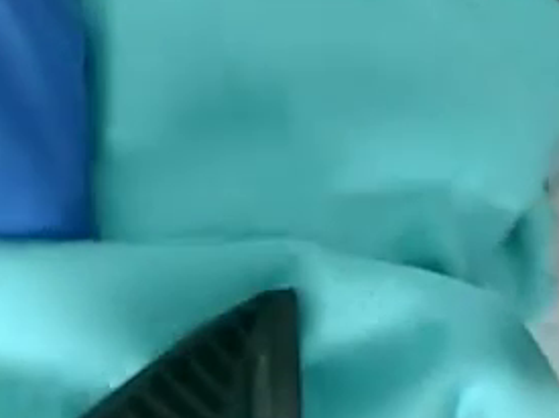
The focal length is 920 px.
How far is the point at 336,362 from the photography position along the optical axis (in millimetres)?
130

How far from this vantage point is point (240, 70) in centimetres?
11.6

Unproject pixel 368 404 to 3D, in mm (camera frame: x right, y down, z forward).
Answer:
(13, 28, 131)

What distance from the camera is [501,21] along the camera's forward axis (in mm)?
119

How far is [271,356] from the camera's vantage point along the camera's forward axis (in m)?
0.120

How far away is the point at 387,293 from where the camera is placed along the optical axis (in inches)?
4.93

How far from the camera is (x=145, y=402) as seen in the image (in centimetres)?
10.7

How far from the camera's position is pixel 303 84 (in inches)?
4.57

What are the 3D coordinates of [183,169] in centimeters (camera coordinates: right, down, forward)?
(-1.2, -0.5, 11.6)

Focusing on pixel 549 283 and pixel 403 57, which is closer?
pixel 403 57

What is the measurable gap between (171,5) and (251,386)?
1.94 inches

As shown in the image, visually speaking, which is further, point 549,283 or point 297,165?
point 549,283

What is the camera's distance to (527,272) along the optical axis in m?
0.137

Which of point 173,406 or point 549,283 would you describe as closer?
point 173,406

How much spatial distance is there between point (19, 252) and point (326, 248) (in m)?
0.038

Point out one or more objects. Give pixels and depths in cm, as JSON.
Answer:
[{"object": "teal shirt", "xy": [312, 110], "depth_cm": 11.6}]

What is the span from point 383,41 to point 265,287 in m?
0.036

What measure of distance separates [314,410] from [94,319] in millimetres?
37
